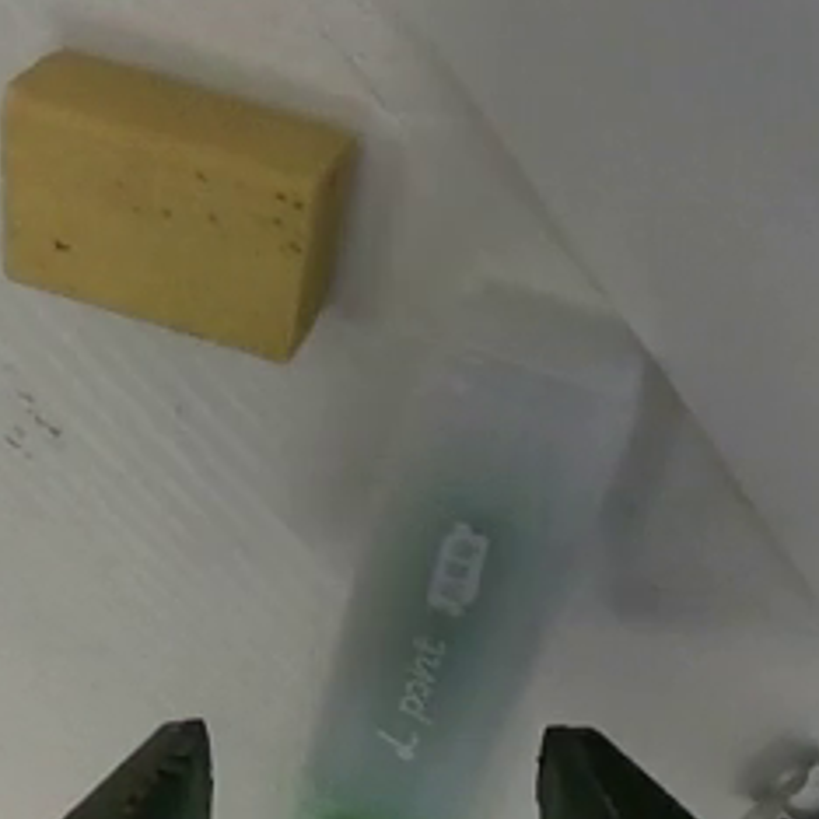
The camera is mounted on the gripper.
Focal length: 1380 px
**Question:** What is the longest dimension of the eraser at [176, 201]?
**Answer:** 0.034 m.

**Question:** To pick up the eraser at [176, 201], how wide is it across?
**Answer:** 0.024 m.

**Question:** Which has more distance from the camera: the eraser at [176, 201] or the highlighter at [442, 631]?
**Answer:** The highlighter.

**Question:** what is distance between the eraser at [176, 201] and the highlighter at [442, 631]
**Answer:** 0.056 m.

